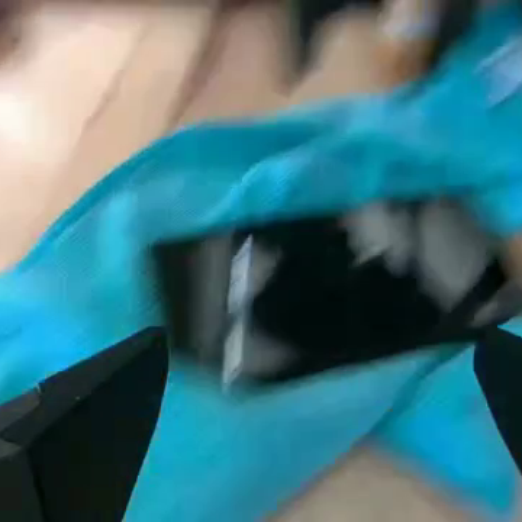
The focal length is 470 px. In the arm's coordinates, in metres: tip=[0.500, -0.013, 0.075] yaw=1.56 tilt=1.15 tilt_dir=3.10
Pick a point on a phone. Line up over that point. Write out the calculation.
Phone: at (335, 297)
Spot straight below the gripper: (299, 461)
Error right in the picture: about 0.016 m
Error up in the picture: about 0.064 m
Picture right, in the arm's axes = (cos(yaw), sin(yaw)) = (cos(1.56), sin(1.56)) = (0.011, 1.000)
Picture up, in the arm's axes = (-sin(yaw), cos(yaw)) = (-1.000, 0.011)
Move = error right * picture right + error up * picture up = 0.016 * (0.011, 1.000) + 0.064 * (-1.000, 0.011) = (-0.064, 0.017) m
Target = tip + move = (0.500, -0.013) + (-0.064, 0.017) = (0.436, 0.004) m
Length of the move = sqrt((-0.064)^2 + 0.017^2) = 0.066 m
Lined up before moving (within 0.02 m)? 0.066 >= 0.02, so no
